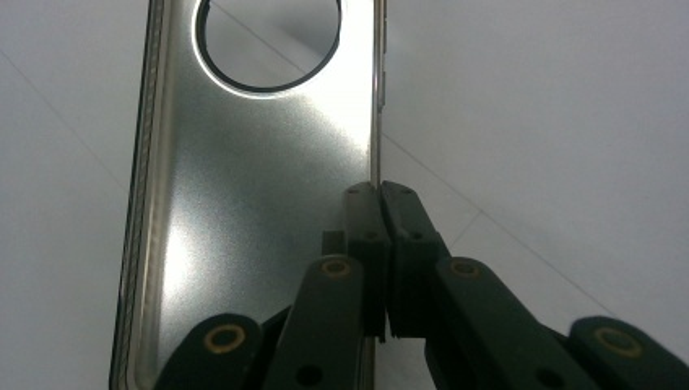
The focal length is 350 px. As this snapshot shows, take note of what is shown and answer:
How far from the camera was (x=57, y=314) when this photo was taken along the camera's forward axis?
14.7cm

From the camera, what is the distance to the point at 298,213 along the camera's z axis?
0.318 ft

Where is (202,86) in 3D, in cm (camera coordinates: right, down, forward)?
(-4.1, -3.1, 10.2)

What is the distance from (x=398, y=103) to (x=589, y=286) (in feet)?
0.323

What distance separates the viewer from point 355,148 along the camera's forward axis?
0.101 metres

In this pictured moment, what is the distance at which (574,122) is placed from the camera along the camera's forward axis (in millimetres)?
137

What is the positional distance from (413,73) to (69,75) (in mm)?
170

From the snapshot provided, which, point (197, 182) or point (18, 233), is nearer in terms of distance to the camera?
point (197, 182)

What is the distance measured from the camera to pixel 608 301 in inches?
4.77

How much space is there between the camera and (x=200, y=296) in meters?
0.094

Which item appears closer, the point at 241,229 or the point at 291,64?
the point at 241,229

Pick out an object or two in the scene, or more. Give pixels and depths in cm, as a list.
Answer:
- case (252, 186): 9.8 cm

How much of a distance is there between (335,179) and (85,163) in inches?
5.30

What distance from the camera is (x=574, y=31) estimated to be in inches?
5.76

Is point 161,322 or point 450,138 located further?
point 450,138

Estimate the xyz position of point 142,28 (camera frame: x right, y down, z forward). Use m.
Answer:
(-0.102, -0.084, 0.178)

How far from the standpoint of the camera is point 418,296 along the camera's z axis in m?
0.075

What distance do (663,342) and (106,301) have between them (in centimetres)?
20.7
